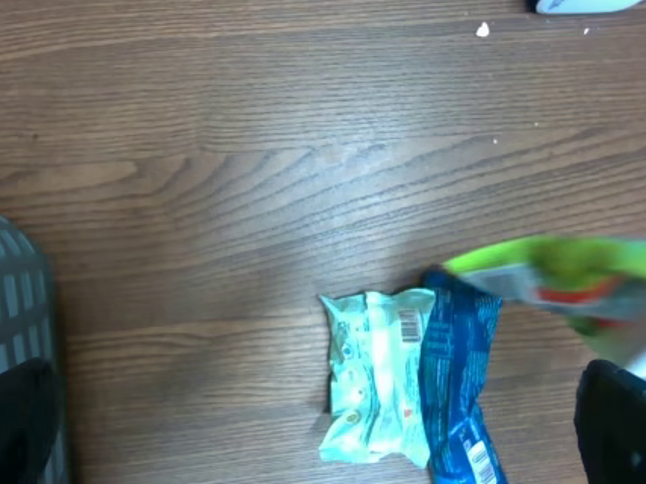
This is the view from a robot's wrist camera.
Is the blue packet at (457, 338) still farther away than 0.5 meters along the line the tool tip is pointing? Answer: Nope.
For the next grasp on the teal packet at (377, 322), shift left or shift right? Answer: right
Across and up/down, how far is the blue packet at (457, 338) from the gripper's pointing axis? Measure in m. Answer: Shift 0.107 meters to the right and 0.166 meters down.
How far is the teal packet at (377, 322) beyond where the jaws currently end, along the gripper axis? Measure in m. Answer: 0.212 meters or so.
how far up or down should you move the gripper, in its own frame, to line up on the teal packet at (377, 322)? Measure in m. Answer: The up/down move of the end effector in its own frame that lines it up with the teal packet at (377, 322) is 0.154 meters down.
